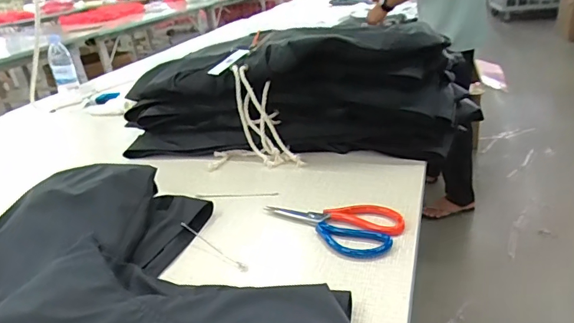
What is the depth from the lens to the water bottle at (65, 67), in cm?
136.4
